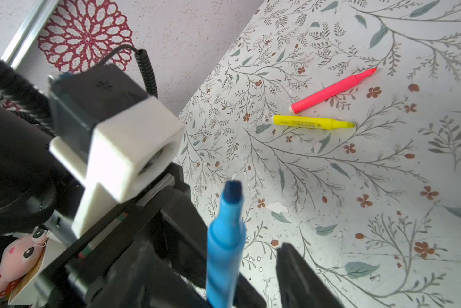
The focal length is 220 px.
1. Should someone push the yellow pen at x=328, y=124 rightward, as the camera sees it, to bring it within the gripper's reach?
no
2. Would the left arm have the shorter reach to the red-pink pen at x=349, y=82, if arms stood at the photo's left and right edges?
no
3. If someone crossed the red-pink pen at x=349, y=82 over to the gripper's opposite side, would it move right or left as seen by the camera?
left
